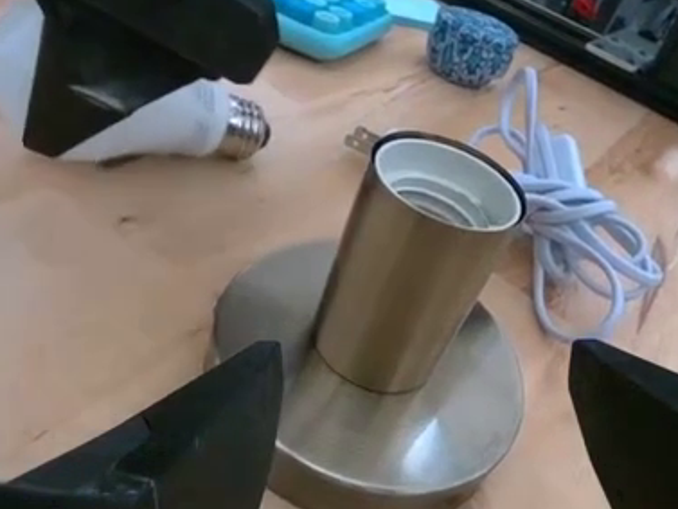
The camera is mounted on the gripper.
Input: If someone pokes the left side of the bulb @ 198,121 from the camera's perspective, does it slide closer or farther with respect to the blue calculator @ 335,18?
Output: closer
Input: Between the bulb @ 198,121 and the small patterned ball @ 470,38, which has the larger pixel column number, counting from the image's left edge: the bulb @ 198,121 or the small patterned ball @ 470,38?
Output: the small patterned ball
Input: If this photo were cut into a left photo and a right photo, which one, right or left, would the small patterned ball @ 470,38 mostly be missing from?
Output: left
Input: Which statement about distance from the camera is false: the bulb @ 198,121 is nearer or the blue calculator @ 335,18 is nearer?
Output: the blue calculator is nearer
